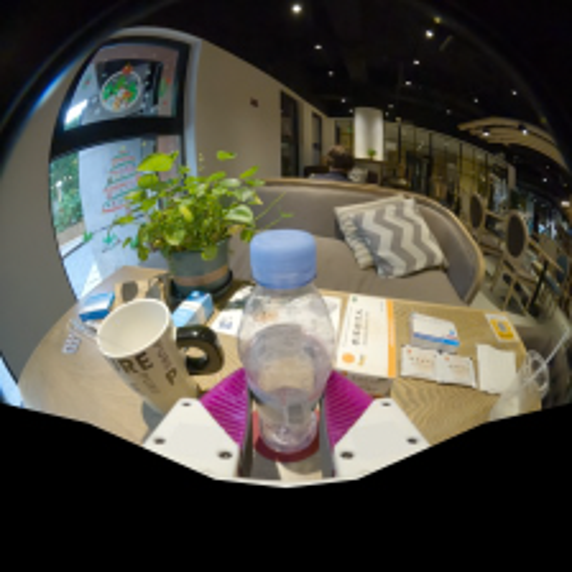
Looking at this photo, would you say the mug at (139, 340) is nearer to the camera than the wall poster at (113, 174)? Yes
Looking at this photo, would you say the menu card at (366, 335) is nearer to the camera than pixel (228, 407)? No
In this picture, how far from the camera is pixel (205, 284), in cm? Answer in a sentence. From the lens, pixel (205, 284) is about 40.9 cm away.
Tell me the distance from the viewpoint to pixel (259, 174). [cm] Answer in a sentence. Pixel (259, 174) lies at roughly 254.4 cm from the camera.
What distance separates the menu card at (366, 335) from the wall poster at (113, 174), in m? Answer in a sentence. The vector from the menu card at (366, 335) to the wall poster at (113, 174) has a length of 1.490 m.
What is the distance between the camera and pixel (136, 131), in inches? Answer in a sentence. The estimated depth of pixel (136, 131) from the camera is 35.7 in.
